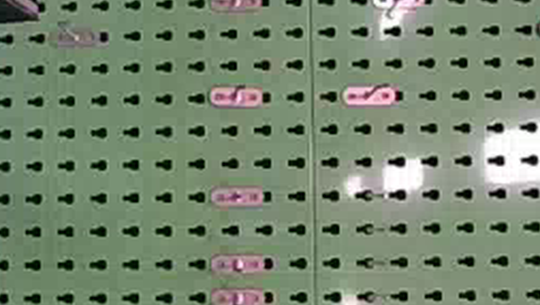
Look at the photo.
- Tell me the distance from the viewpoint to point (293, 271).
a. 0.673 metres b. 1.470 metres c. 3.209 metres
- a.
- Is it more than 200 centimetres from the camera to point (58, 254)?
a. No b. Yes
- a.
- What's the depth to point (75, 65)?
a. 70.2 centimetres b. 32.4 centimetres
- a.
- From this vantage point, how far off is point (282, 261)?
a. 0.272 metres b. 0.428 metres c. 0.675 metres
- c.
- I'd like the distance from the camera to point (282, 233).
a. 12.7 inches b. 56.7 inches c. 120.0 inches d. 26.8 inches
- d.
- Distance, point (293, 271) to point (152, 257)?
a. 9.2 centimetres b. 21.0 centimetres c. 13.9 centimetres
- b.
